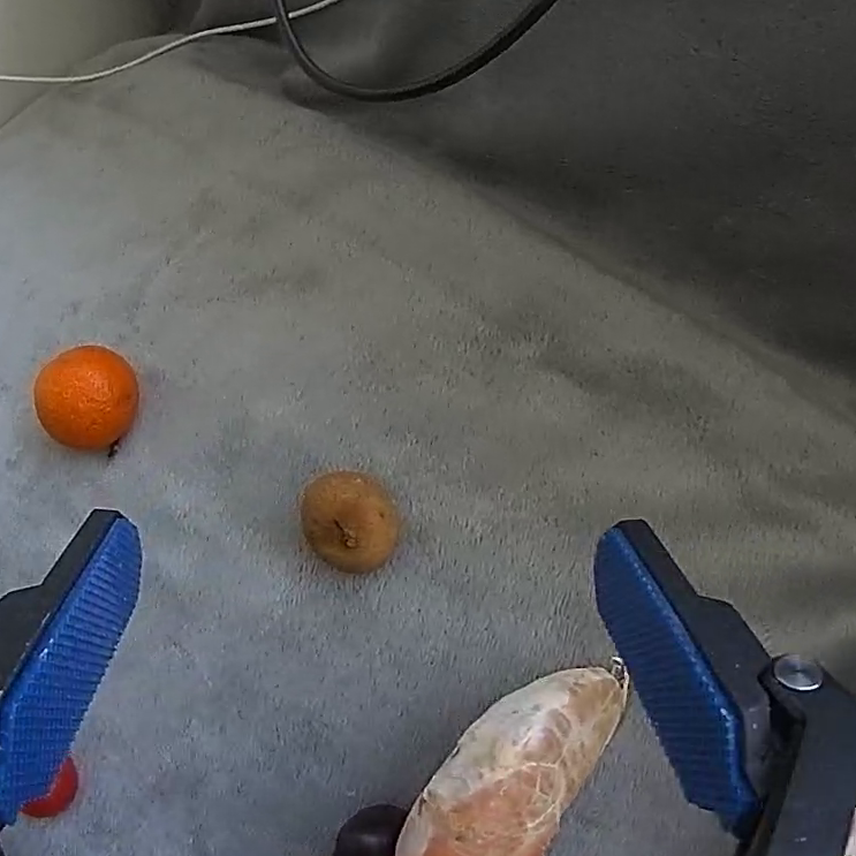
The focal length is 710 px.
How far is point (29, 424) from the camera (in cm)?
24.8
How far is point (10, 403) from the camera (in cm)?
25.4
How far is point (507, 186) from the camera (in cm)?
27.3
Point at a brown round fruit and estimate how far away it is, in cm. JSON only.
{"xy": [347, 513], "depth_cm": 18.6}
